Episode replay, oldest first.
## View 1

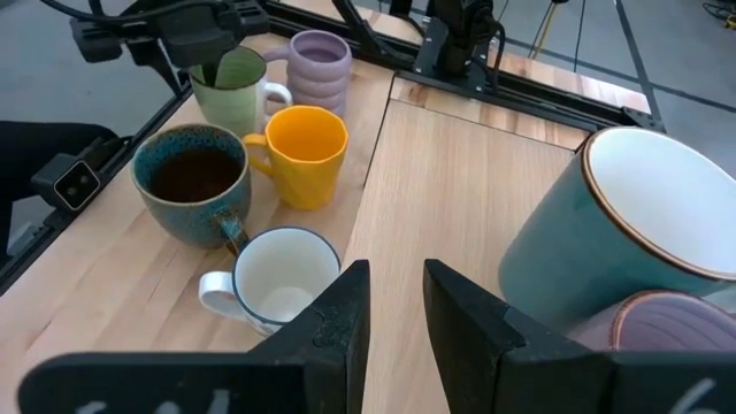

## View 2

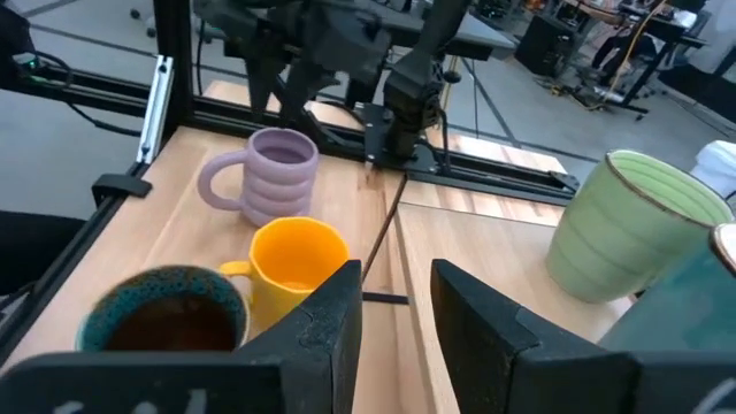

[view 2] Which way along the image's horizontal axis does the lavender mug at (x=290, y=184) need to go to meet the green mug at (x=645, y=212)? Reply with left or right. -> right
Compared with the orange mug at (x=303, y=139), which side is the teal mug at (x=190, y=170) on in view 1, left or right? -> left
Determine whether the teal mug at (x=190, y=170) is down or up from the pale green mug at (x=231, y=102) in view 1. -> down
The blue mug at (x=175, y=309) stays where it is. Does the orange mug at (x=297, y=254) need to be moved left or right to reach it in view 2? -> left
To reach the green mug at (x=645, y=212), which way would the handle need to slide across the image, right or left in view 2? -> right
